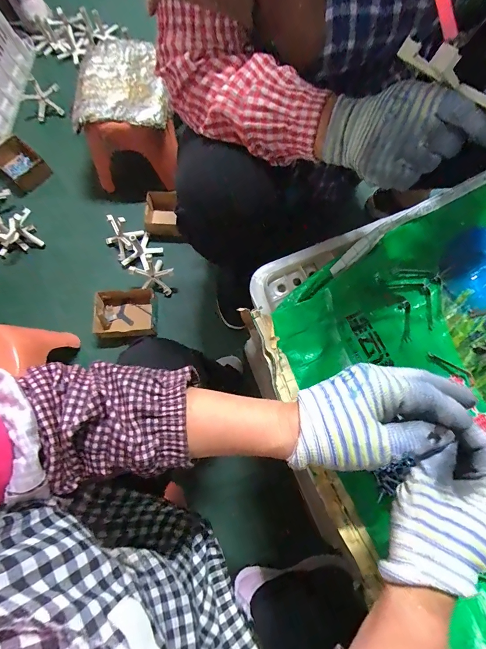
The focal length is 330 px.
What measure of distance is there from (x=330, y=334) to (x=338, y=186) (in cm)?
40.6

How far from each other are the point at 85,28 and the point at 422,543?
1.54 metres

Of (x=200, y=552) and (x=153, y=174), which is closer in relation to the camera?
(x=200, y=552)

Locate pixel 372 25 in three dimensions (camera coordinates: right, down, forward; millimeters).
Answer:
(152, -351, 389)

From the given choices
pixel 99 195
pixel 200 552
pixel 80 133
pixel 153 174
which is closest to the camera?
pixel 200 552

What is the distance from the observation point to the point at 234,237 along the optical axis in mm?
819

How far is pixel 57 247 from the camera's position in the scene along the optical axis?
926mm

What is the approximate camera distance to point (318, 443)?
9.16 inches

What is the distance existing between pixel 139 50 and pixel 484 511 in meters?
1.09

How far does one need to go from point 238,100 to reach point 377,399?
1.084 ft

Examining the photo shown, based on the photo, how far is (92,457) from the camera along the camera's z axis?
26.6 centimetres

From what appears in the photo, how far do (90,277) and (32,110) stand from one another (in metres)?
0.54

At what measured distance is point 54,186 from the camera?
98.9 centimetres

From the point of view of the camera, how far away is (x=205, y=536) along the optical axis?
39.8 cm

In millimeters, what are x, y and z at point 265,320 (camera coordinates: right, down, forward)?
(24, -4, 348)

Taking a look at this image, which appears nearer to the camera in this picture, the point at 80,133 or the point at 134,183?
the point at 80,133

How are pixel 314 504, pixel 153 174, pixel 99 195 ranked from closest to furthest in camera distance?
pixel 314 504, pixel 153 174, pixel 99 195

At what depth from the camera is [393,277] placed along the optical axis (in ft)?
1.31

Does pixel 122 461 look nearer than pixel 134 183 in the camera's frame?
Yes

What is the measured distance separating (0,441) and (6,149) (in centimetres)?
108.6

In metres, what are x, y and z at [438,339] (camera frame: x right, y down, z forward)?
(0.230, 0.018, 0.385)

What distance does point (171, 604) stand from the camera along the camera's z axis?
368 mm

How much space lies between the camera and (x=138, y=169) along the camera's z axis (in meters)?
0.97
